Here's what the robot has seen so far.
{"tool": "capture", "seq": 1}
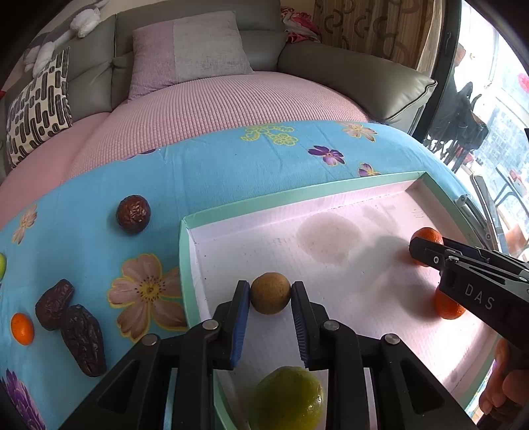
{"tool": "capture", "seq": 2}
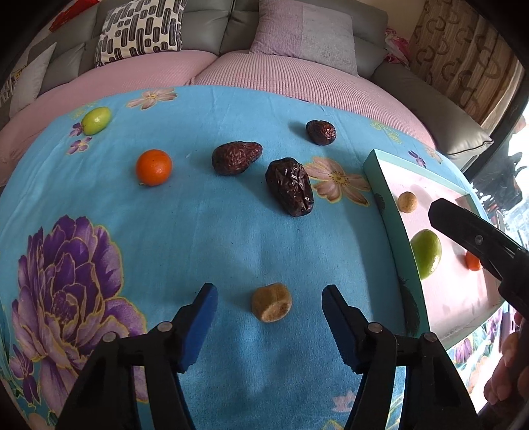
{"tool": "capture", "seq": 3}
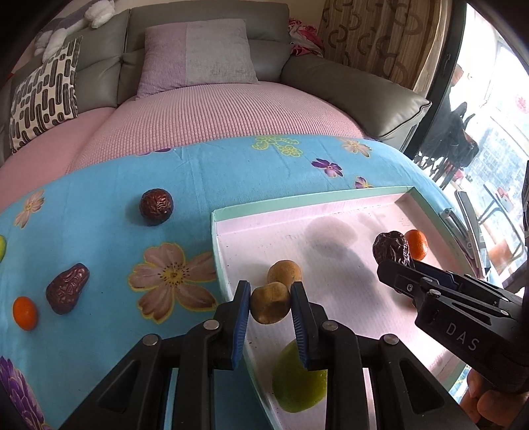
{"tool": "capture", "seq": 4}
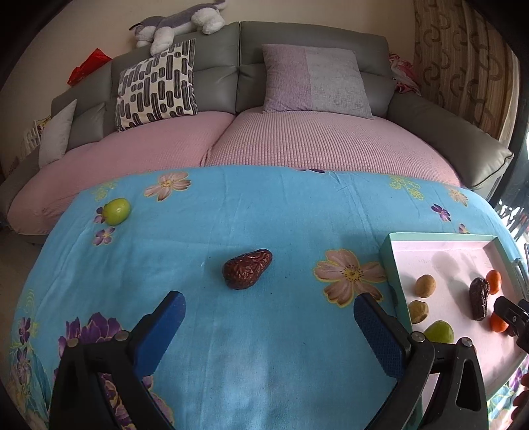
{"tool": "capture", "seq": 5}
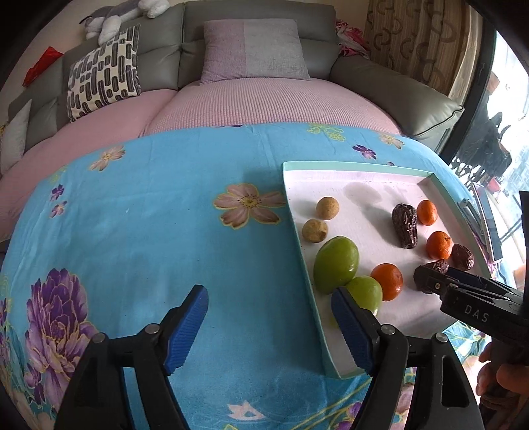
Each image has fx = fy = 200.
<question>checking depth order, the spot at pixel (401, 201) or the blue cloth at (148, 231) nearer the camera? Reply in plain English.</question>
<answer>It's the blue cloth at (148, 231).</answer>
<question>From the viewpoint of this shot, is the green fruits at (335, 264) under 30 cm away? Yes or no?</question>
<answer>yes</answer>
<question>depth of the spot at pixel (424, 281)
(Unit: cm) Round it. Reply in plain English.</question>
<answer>Depth: 16 cm.</answer>
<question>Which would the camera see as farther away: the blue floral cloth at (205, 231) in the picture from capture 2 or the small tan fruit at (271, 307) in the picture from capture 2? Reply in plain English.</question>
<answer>The blue floral cloth is more distant.</answer>
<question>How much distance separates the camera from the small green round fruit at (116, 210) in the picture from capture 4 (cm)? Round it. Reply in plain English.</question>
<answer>The camera is 25 cm from the small green round fruit at (116, 210) in the picture from capture 4.</answer>
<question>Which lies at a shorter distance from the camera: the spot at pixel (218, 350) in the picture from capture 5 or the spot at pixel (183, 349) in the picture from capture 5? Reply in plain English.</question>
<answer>Pretty sure it's the spot at pixel (183, 349) in the picture from capture 5.</answer>
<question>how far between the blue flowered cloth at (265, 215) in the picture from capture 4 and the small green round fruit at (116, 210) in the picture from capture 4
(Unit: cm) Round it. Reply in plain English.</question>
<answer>About 23 cm, straight-line.</answer>
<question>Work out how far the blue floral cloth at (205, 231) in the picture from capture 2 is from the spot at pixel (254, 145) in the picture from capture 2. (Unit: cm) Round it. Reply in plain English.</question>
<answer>Roughly 10 cm.</answer>
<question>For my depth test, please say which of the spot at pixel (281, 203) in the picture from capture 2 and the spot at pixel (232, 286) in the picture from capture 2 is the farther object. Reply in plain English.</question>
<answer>It's the spot at pixel (281, 203) in the picture from capture 2.</answer>
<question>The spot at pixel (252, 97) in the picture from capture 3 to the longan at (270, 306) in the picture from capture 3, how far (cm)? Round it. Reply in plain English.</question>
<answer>About 50 cm, straight-line.</answer>
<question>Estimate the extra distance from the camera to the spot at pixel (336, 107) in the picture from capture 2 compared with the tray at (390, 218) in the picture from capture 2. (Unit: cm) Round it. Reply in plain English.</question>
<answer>by 18 cm</answer>
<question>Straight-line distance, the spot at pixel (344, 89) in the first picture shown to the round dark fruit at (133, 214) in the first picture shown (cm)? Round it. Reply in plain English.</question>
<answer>roughly 60 cm</answer>
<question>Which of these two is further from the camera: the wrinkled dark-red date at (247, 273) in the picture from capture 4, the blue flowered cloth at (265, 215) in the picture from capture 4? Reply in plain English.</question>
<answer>It would be the blue flowered cloth.</answer>
